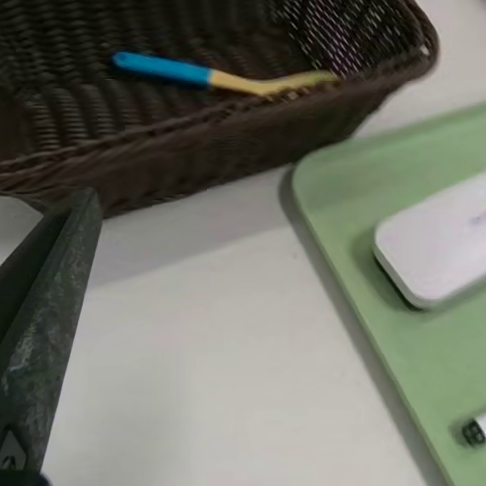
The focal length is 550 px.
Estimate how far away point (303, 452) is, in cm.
29.0
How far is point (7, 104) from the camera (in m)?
0.388
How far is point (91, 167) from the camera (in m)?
0.283
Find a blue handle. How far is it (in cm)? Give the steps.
Pixel: (145, 65)
Endpoints: (113, 58), (209, 77)
Span in the image = sqrt((209 - 113)^2 + (77 - 58)^2) = 98 px
True span ≈ 7.8 cm
Distance = focal length * true span / span in the image = 550 * 7.8 / 98 = 43.8 cm
